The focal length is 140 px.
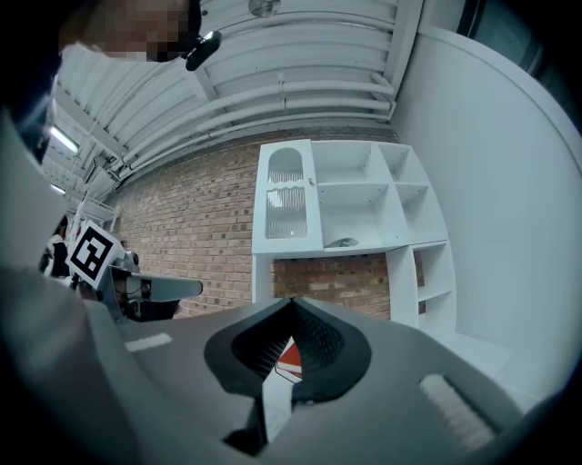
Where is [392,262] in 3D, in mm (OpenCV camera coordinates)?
(532, 170, 639)

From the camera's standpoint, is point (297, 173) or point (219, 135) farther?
point (219, 135)

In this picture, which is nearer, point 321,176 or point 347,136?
point 321,176

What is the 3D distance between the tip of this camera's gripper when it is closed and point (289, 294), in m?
0.757

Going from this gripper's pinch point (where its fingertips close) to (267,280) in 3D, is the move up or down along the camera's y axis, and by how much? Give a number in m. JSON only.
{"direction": "down", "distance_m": 0.209}

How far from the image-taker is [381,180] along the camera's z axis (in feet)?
2.179

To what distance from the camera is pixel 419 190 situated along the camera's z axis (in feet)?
2.009

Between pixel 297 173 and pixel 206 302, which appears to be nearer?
pixel 297 173

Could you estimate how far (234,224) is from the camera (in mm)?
953

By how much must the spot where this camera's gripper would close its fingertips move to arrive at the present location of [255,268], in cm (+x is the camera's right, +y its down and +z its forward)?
(-15.1, 10.6, 44.8)

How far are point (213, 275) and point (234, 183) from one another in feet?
2.460

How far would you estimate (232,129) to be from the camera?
111.0 cm

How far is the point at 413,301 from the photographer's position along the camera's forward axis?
1.476 ft

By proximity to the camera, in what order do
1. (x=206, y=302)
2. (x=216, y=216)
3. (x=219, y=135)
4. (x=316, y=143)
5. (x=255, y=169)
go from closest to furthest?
1. (x=316, y=143)
2. (x=206, y=302)
3. (x=216, y=216)
4. (x=255, y=169)
5. (x=219, y=135)

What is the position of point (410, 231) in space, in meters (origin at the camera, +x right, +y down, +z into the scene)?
(0.753, 0.004, 0.730)

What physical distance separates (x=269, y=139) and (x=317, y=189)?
964 mm

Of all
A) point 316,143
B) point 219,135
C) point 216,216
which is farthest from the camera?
point 219,135

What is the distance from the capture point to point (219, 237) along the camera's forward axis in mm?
938

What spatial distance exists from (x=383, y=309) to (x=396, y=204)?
0.625 meters

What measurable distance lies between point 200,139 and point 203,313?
5.419 ft

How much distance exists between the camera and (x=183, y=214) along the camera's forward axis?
104.7cm

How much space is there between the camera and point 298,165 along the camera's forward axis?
2.216 ft

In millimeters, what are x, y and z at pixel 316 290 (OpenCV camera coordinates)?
(133, 357, 777)

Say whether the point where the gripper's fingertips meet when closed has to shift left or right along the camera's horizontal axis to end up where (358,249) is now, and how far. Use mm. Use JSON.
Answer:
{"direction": "right", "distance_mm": 277}

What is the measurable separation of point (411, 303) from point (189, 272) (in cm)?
139.6

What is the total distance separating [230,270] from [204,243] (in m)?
0.316

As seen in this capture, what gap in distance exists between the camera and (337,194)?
70.6 centimetres
